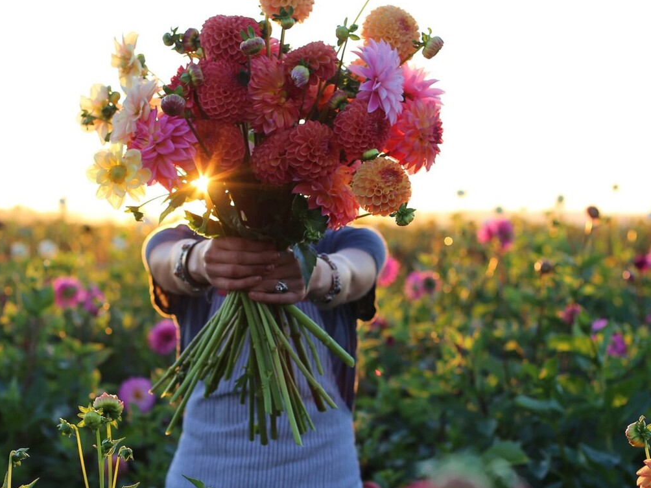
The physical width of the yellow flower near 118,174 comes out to 0.07m.
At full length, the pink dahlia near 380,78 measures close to 0.10m.
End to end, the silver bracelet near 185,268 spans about 0.07m.
